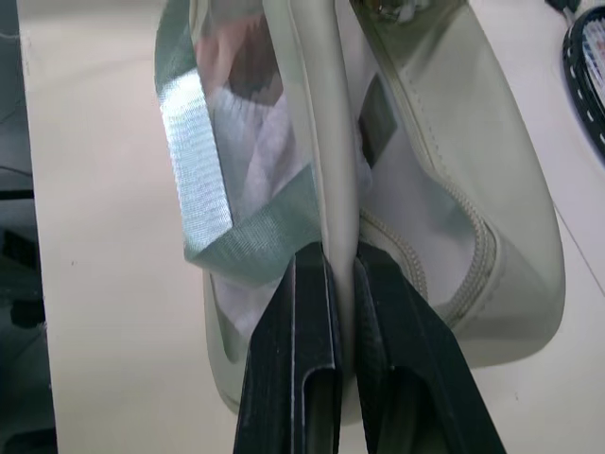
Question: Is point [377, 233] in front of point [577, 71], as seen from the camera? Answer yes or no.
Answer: Yes

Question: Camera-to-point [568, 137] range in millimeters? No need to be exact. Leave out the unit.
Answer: 369

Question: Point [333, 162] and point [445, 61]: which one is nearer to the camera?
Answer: point [333, 162]

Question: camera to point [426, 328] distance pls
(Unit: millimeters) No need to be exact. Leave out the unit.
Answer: 65

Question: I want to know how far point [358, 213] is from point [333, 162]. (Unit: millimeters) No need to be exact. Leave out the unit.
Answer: 13

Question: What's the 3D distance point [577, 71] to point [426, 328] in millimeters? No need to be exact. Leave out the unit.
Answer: 469

